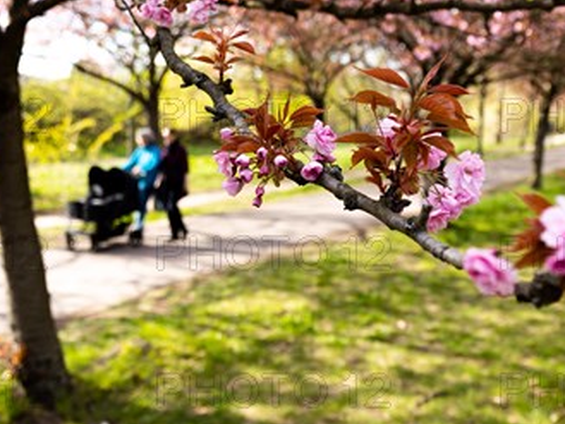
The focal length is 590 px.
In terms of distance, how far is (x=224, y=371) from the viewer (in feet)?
16.3

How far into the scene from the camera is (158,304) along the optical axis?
6376 millimetres

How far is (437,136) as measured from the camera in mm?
1245

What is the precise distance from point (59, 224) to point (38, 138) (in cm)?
415

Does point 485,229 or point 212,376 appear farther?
point 485,229

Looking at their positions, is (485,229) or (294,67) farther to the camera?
(294,67)

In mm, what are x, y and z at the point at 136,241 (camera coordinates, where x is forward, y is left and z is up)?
(8940, 2137, -411)

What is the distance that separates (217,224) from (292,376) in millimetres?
5738

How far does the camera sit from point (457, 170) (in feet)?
4.25

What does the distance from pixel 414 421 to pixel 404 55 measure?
8.80 m

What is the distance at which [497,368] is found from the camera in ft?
16.2

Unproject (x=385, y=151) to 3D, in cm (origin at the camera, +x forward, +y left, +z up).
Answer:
(128, -23, 13)

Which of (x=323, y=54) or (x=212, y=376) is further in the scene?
(x=323, y=54)

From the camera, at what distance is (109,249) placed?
866 cm

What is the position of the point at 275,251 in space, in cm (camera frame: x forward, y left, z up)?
(851, 8, -55)

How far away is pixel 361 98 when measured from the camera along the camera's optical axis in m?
1.28

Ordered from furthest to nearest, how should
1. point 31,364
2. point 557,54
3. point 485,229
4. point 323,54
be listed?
point 323,54 → point 485,229 → point 557,54 → point 31,364

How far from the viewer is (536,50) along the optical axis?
25.5 ft

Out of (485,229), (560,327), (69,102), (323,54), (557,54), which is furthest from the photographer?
(69,102)

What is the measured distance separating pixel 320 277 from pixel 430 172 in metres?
5.98

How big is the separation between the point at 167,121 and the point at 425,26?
1097 cm

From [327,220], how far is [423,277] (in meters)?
3.54

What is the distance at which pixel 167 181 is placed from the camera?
8896 millimetres
